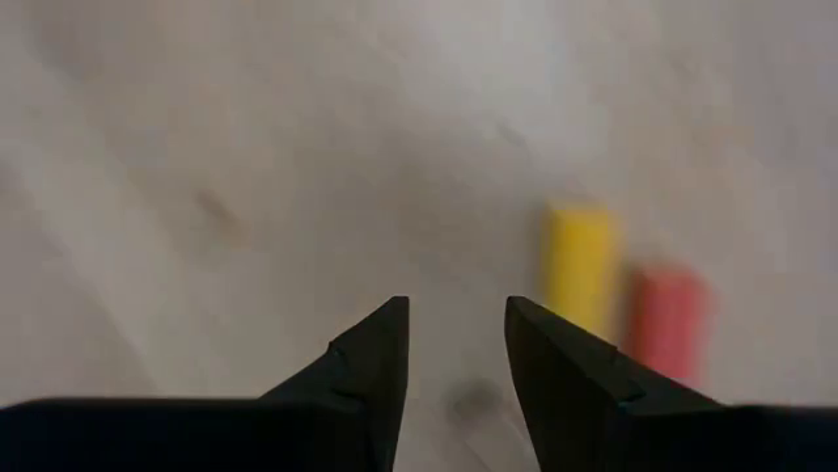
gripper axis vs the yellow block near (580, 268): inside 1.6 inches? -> No.
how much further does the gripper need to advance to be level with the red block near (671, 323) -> 2.3 inches.
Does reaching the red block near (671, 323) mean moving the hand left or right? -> Right.
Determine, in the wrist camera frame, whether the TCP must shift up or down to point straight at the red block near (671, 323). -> Down.
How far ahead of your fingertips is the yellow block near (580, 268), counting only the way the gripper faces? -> 2.4 inches.
